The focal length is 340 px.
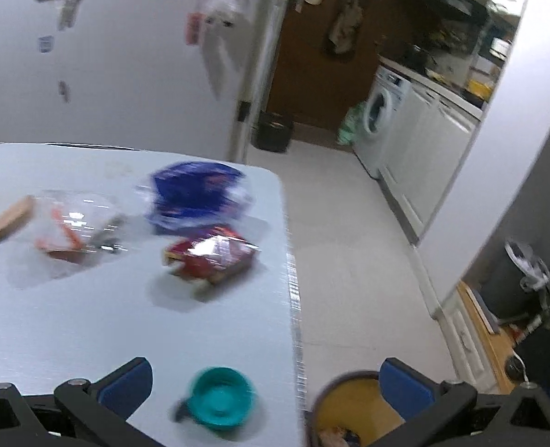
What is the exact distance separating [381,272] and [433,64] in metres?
2.107

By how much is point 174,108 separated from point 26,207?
72.9 cm

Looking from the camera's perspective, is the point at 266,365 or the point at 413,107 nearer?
the point at 266,365

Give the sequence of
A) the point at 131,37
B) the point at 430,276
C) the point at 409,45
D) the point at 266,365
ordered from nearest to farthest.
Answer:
the point at 266,365, the point at 131,37, the point at 430,276, the point at 409,45

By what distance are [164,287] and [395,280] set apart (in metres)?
1.512

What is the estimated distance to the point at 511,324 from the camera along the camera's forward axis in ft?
3.780

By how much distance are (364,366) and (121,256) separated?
1.095m

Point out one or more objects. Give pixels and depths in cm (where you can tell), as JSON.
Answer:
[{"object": "teal lid", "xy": [220, 399], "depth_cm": 23.7}, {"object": "wooden stick", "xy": [8, 219], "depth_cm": 32.9}, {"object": "white table", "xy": [37, 336], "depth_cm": 24.0}, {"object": "clear bag", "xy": [75, 224]}, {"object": "blue bag", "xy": [195, 196], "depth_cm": 41.0}, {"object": "red packet", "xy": [210, 253], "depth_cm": 33.5}]

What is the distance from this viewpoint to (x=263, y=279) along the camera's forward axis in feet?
1.197

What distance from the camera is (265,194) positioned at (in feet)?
1.664

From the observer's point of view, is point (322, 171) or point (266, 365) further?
point (322, 171)

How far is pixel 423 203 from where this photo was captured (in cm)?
182.3

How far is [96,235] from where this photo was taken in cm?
34.2

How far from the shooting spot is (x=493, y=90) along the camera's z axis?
127.3 centimetres

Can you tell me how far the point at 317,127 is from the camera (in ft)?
10.349

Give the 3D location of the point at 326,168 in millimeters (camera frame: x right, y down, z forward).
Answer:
(382, -418, 2535)

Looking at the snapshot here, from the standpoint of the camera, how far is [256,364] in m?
0.277

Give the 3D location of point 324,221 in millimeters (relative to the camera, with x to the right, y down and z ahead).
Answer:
(277, -13, 1915)
